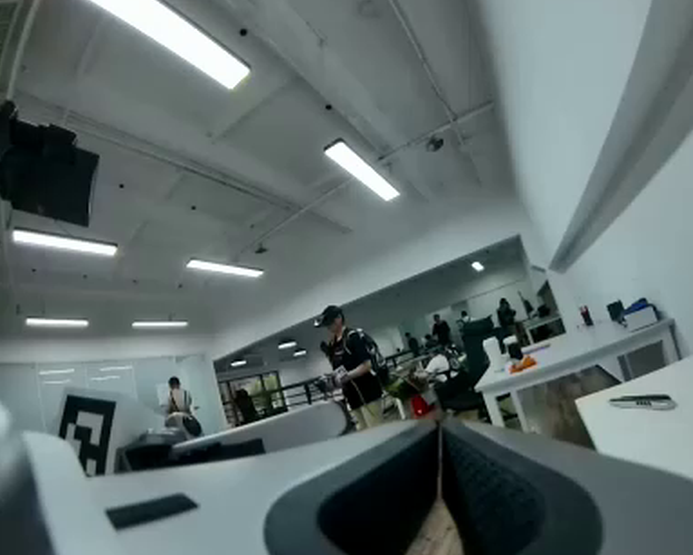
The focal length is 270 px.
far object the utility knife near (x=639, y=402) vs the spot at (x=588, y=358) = spot at (x=588, y=358)
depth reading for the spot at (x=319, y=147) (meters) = 3.2
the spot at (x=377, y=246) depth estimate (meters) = 4.7
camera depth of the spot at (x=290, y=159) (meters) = 3.4
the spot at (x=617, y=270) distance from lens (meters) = 1.1
